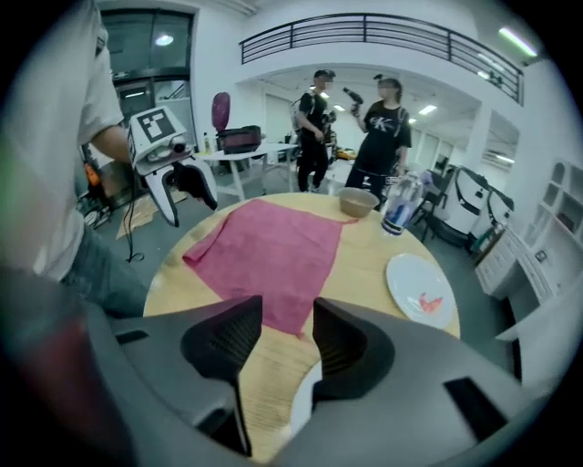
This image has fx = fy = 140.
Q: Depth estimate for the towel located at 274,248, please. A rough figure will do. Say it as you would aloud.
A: twenty-six centimetres
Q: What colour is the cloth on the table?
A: Pinkish red.
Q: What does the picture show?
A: A gripper's dark jaws reach over a round table holding a cloth, a bowl, a bottle and a plate, with people standing around the room.
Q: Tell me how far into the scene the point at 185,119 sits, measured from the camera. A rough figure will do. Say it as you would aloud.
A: one hundred seventy-nine centimetres
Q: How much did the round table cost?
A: The photo doesn't show what the table cost, so I can't tell.
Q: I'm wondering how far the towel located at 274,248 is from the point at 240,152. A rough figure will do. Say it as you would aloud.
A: ninety-five centimetres
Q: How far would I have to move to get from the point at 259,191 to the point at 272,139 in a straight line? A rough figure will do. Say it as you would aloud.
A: two hundred twenty-two centimetres
